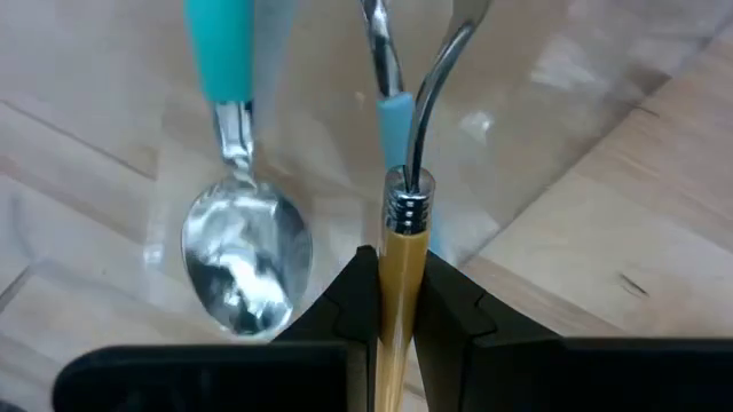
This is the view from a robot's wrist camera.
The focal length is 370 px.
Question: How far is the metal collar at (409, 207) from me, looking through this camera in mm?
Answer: 81

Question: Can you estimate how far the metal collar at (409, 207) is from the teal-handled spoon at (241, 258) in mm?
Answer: 95

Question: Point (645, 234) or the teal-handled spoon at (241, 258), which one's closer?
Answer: point (645, 234)

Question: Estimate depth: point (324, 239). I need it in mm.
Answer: 152

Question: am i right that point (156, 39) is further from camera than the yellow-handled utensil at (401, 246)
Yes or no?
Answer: Yes.

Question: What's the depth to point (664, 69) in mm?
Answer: 94

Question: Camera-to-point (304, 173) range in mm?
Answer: 139

